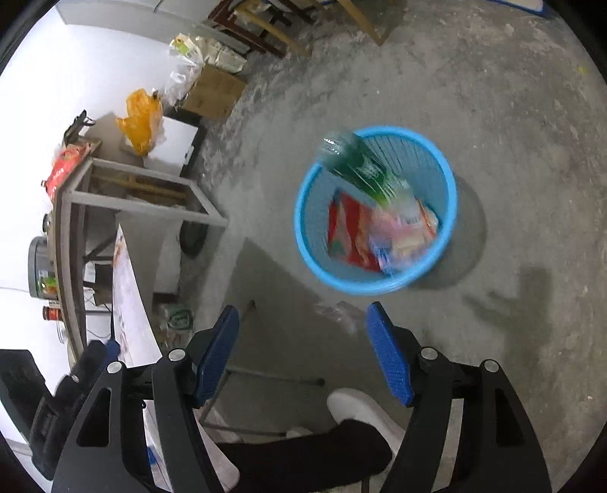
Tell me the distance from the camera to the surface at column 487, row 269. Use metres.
0.339 metres

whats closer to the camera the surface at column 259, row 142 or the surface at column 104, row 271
the surface at column 259, row 142

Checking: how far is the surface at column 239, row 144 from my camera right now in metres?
0.977 metres

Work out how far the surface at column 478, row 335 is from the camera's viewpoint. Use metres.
0.333 metres

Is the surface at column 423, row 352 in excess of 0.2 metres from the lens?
no

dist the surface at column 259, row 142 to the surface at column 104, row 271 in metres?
1.739 metres

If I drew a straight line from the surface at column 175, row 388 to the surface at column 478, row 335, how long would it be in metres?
0.489 metres

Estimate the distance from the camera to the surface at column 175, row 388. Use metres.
0.061 metres

